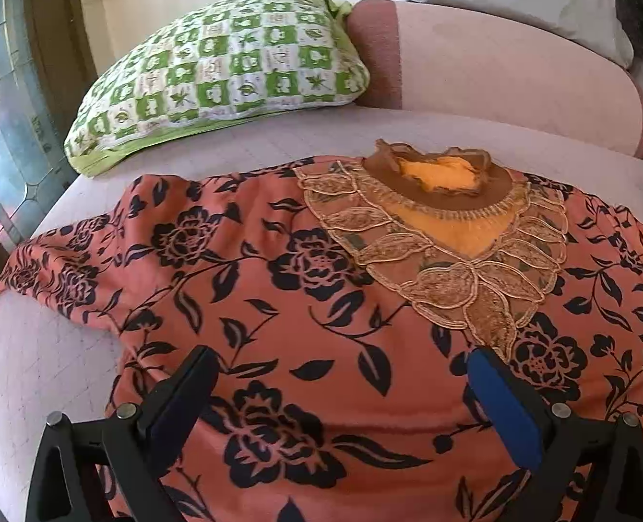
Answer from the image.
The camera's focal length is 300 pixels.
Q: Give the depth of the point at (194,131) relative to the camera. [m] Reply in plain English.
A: That's 0.386 metres.
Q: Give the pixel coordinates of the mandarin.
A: There isn't a mandarin in this view.
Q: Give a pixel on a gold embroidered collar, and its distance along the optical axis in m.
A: (444,245), 0.215 metres
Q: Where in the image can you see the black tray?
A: No black tray in view, so I can't say.
